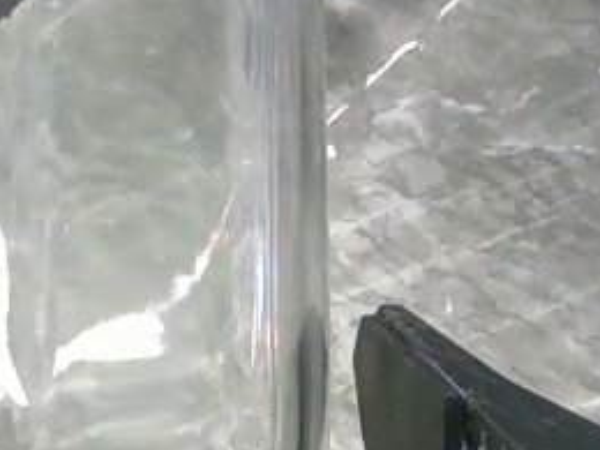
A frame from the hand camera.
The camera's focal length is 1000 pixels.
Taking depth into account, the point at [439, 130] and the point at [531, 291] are eight centimetres apart.
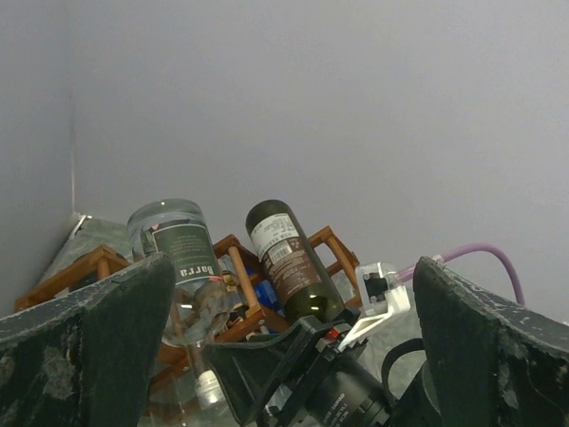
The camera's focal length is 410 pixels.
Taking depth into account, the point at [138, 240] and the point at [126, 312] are thirty-eight centimetres apart.
